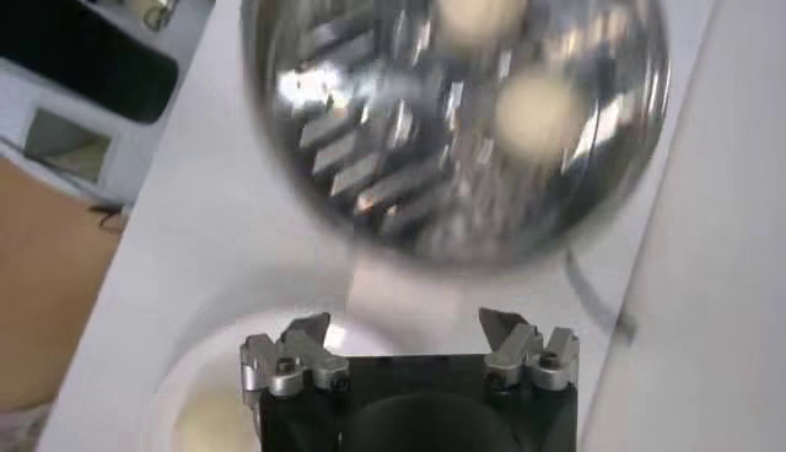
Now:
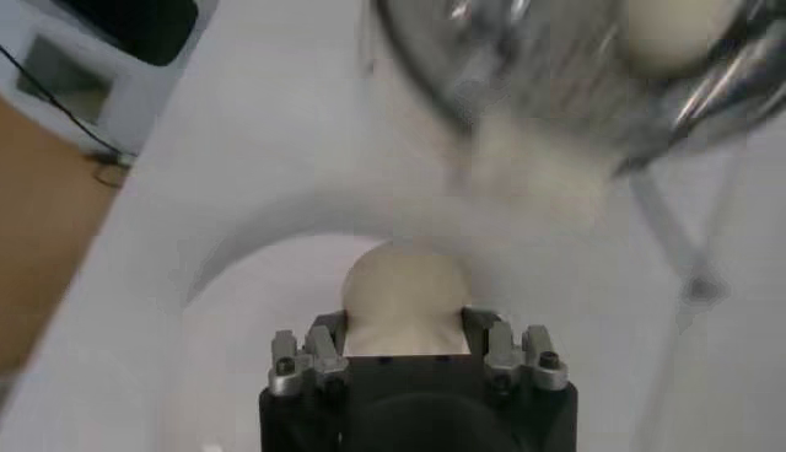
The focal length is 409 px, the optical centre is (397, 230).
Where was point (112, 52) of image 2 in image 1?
[103, 115]
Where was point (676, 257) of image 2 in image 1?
[597, 302]
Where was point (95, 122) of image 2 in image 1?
[96, 177]
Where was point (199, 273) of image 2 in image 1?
[171, 354]
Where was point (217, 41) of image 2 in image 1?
[170, 154]
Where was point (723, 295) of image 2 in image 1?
[639, 332]
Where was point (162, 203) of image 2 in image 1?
[136, 298]
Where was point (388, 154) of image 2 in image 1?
[325, 236]
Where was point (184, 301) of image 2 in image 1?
[161, 379]
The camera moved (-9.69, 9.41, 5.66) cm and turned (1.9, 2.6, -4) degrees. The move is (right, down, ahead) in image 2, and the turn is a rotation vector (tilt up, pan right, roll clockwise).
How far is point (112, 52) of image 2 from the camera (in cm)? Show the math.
In image 1: (103, 115)
Lens distortion: small
Corrected for the turn = (103, 115) rotated by (-1.9, -2.6, 4) degrees = (86, 105)
Disparity in y = 105 - 52 = 53 px
Pixels from centre = 105 - 230 = -125 px
Depth = (focal length * move down - pixels from centre * move ahead) / disparity = (409 * 9.41 - (-125) * 5.66) / 53 = (3848.69 - (-707.5)) / 53 = 4556.19 / 53 = 86.0 cm
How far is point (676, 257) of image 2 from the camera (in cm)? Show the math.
In image 1: (597, 302)
Lens distortion: small
Corrected for the turn = (597, 302) rotated by (-1.9, -2.6, 4) degrees = (570, 327)
Disparity in x = 570 - 676 = -106 px
Pixels from centre = 570 - 397 = 173 px
Depth = (focal length * move right - pixels from centre * move ahead) / disparity = (409 * (-9.69) - 173 * 5.66) / (-106) = (-3963.21 - 979.18) / (-106) = -4942.39 / (-106) = 46.6 cm
